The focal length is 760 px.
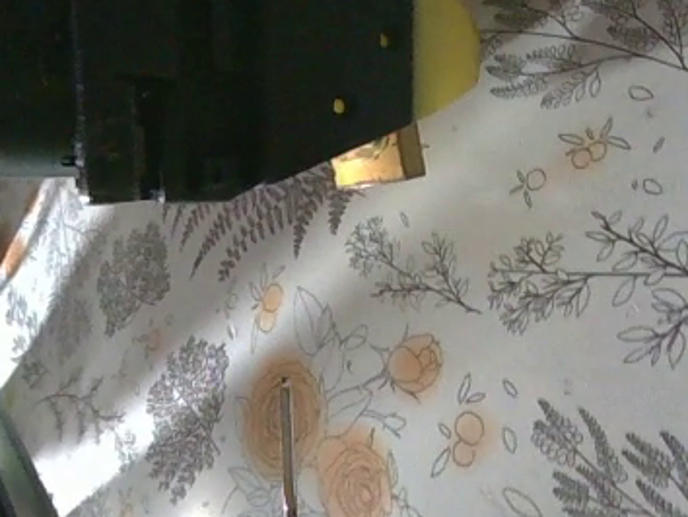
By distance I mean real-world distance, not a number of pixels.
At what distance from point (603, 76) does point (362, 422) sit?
0.362 ft

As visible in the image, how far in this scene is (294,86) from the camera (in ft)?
0.517

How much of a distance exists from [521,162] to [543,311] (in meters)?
0.041

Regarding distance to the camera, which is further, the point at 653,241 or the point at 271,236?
the point at 271,236

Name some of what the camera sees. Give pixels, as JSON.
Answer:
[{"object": "key", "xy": [288, 459]}, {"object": "small brass padlock", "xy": [370, 160]}]

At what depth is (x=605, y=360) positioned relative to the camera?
169 mm

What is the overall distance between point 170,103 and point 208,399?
0.500 feet

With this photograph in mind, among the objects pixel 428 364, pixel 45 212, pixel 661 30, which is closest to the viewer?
pixel 661 30

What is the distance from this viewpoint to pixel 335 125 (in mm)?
163

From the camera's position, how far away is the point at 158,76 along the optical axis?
13.5 centimetres

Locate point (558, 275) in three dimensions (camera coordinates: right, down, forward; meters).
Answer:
(0.050, 0.004, 0.183)

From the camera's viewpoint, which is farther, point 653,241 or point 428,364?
point 428,364

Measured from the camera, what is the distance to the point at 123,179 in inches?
5.28

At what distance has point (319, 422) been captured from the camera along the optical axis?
0.230 metres

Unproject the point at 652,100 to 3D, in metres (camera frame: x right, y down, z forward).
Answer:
(0.069, -0.036, 0.178)

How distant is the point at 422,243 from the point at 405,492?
0.069 metres

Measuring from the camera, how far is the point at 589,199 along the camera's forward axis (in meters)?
0.183

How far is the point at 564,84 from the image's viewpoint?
19.7 cm
